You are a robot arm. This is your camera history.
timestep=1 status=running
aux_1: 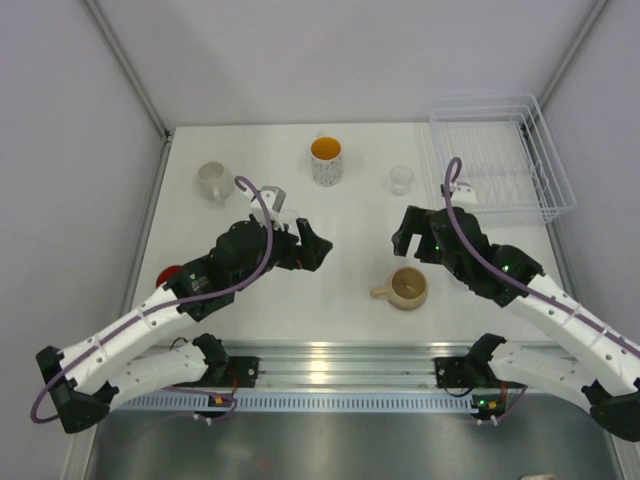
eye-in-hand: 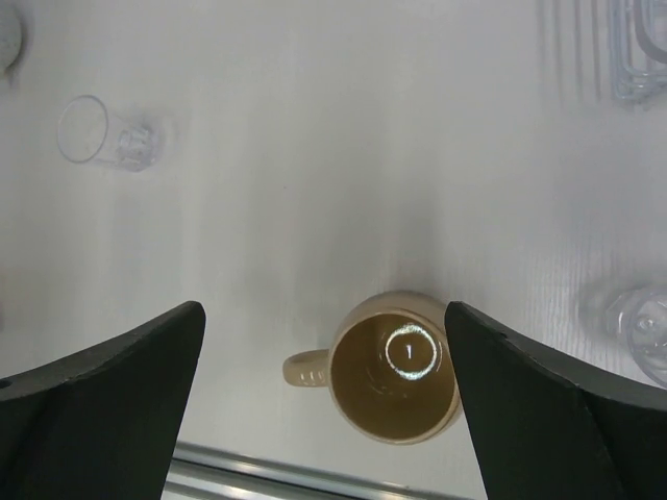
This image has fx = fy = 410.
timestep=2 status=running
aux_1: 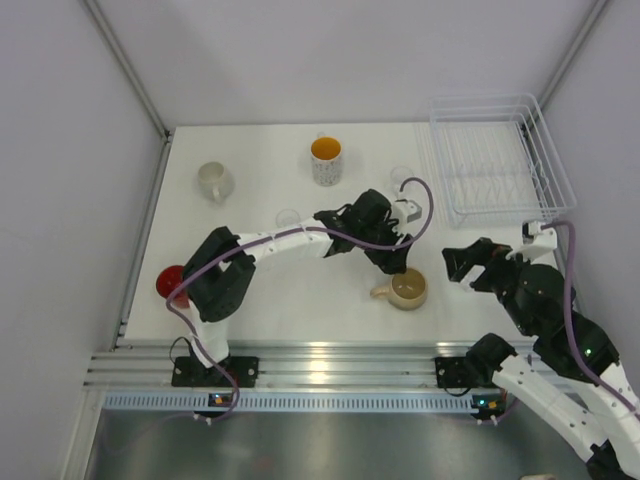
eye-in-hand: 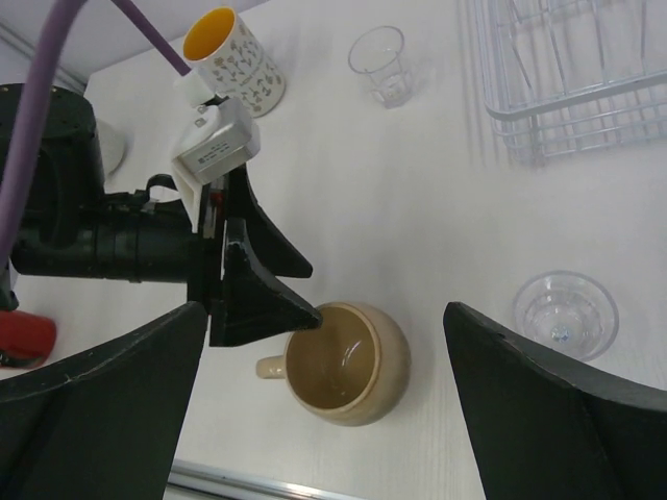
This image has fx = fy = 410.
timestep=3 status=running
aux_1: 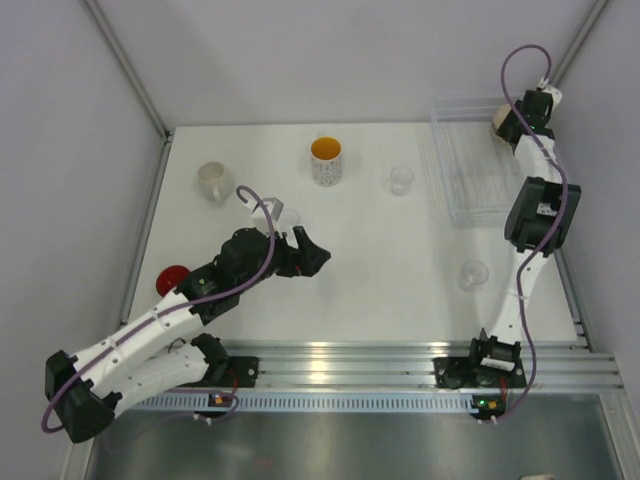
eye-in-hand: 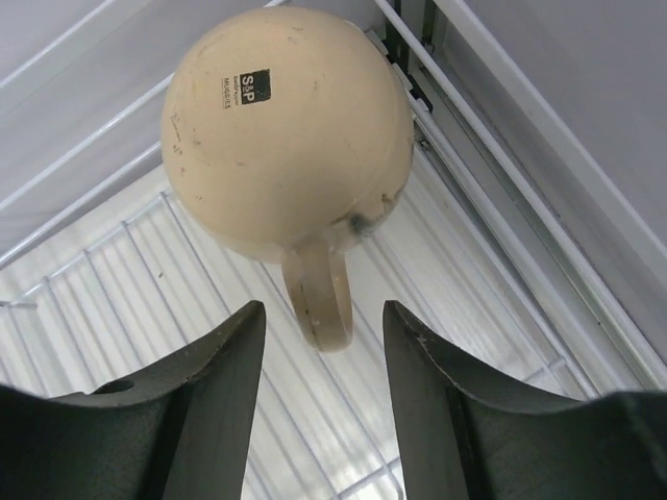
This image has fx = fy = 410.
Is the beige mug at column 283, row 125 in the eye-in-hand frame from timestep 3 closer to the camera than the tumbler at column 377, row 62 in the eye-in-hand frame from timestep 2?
yes
